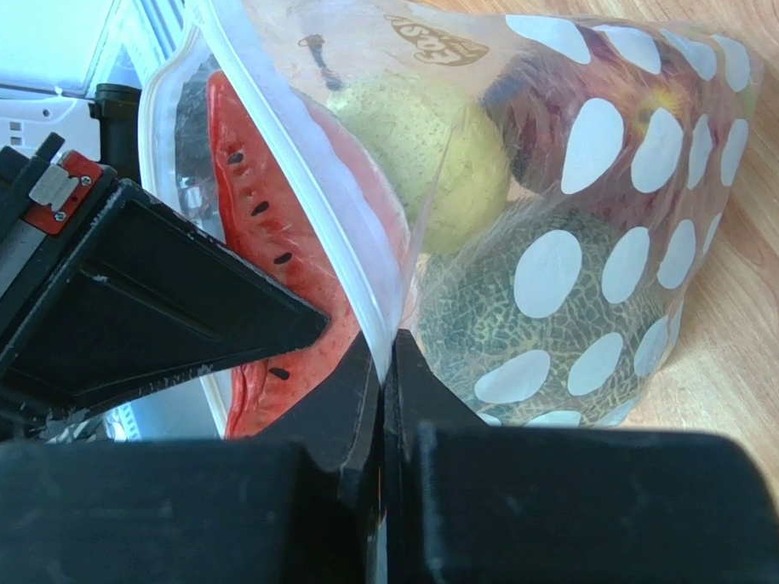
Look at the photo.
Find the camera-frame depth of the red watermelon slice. 0.184 metres
